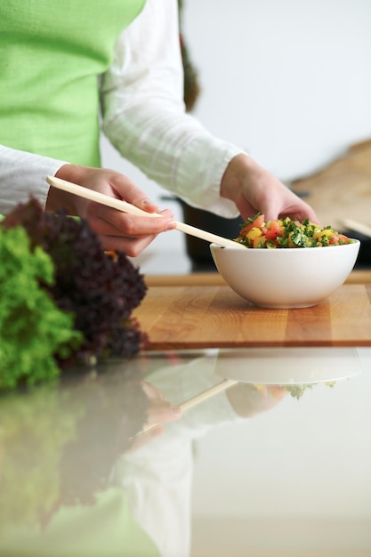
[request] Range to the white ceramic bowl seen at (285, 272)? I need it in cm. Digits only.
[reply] 129.2
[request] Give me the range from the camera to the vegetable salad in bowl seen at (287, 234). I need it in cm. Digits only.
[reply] 132.0
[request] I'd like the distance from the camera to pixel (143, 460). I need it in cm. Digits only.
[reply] 85.9
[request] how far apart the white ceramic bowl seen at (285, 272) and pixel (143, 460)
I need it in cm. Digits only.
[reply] 47.5
